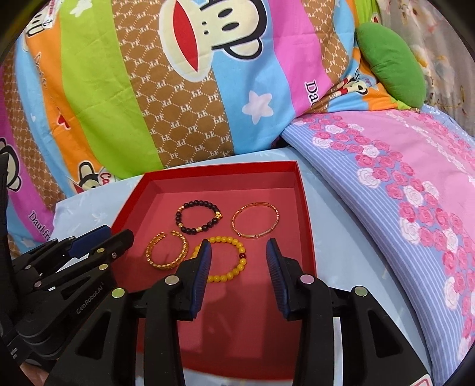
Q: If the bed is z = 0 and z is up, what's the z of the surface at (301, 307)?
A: Its height is 10.8 centimetres.
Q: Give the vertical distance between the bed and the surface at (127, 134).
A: It's 10.2 centimetres up.
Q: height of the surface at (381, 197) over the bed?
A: It's 3.7 centimetres up.
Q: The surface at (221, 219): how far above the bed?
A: Its height is 0.0 centimetres.
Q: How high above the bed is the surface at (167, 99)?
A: It's 13.7 centimetres up.
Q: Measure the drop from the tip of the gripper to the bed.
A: I'd estimate 7.1 centimetres.
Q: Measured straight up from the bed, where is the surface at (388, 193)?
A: Its height is 3.8 centimetres.
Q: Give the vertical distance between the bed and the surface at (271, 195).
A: It's 0.0 centimetres up.
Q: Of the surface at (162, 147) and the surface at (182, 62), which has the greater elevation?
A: It's the surface at (182, 62).
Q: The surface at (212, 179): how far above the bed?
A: It's 2.2 centimetres up.
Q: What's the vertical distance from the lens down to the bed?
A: The camera is at 18.9 centimetres.
